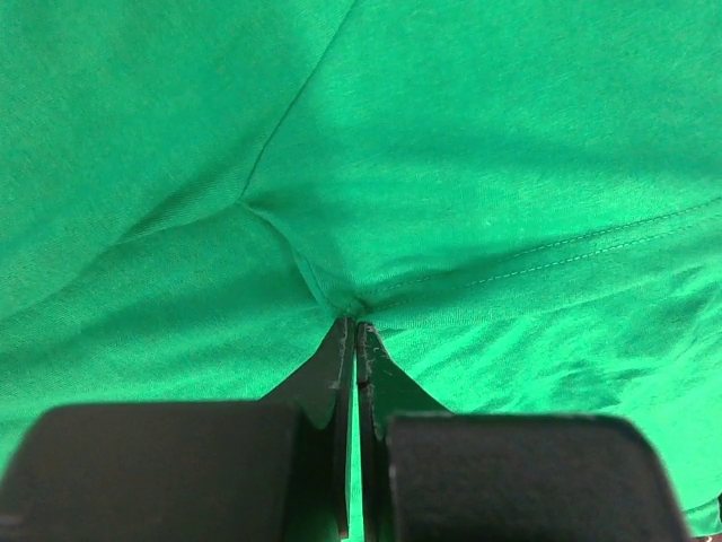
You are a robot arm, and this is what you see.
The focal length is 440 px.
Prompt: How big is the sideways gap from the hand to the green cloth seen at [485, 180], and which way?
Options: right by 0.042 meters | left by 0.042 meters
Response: right by 0.042 meters

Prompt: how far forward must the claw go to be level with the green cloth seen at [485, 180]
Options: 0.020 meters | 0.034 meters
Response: 0.034 meters

